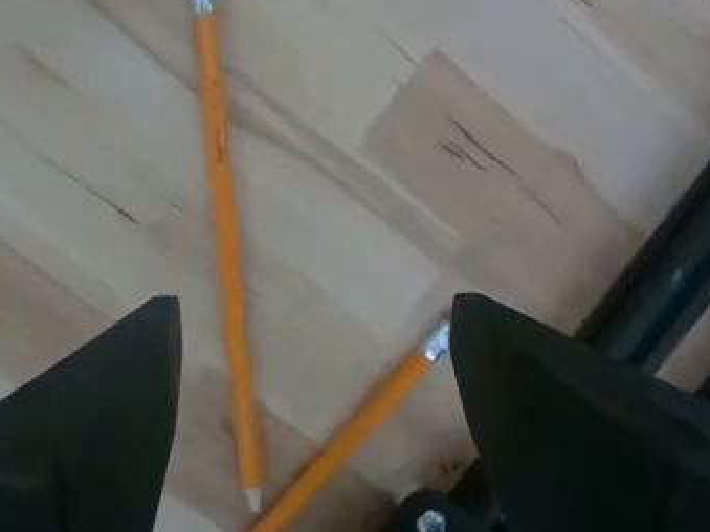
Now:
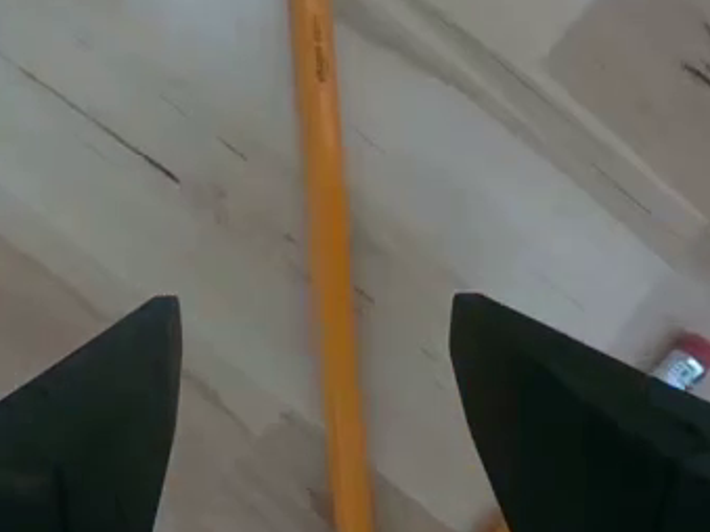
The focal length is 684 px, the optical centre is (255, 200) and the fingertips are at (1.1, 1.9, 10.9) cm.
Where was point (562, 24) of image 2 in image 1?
[369, 122]
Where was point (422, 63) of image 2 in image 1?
[282, 149]
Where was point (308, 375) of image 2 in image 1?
[219, 343]
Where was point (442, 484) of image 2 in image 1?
[305, 406]
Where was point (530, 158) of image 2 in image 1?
[351, 204]
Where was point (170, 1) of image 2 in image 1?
[130, 112]
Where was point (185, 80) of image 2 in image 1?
[140, 161]
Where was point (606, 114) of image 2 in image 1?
[397, 176]
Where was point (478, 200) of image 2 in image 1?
[320, 230]
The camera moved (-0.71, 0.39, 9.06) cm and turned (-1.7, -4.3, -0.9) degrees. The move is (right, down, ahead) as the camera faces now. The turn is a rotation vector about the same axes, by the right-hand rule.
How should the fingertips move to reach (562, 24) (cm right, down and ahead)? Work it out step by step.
Match in image 1: (369, 122)
Lens distortion: small
Corrected for the turn = (369, 122) rotated by (1.7, 4.3, 0.9) degrees = (424, 102)
Shift in x = 424 − 562 = -138 px
Pixels from centre = 424 − 255 = 169 px
Depth = (focal length × move right − pixels from centre × move ahead) ÷ shift = (684 × (-0.71) − 169 × 9.06) ÷ (-138) = (-485.64 − 1531.14) ÷ (-138) = -2016.78 ÷ (-138) = 14.6 cm
Right of the camera = (x − centre x) × depth ÷ focal length = (562 − 255) × 14.6 ÷ 684 = 6.6 cm
Down from the camera = (y − centre y) × depth ÷ focal length = (24 − 200) × 14.6 ÷ 684 = -3.8 cm
From the fingertips = (right, down, depth) − fingertips = (6.6, -3.8, 14.6) − (1.1, 1.9, 10.9) = (5.5, -5.7, 3.7) cm
Between the fingers? no
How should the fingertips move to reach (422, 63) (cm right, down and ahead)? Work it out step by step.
Match in image 1: (282, 149)
Lens distortion: small
Corrected for the turn = (282, 149) rotated by (1.7, 4.3, 0.9) degrees = (335, 129)
Shift in x = 335 − 422 = -87 px
Pixels from centre = 335 − 255 = 80 px
Depth = (focal length × move right − pixels from centre × move ahead) ÷ shift = (684 × (-0.71) − 80 × 9.06) ÷ (-87) = (-485.64 − 724.8) ÷ (-87) = -1210.44 ÷ (-87) = 13.9 cm
Right of the camera = (x − centre x) × depth ÷ focal length = (422 − 255) × 13.9 ÷ 684 = 3.4 cm
Down from the camera = (y − centre y) × depth ÷ focal length = (63 − 200) × 13.9 ÷ 684 = -2.8 cm
From the fingertips = (right, down, depth) − fingertips = (3.4, -2.8, 13.9) − (1.1, 1.9, 10.9) = (2.3, -4.7, 3.0) cm
Between the fingers? no
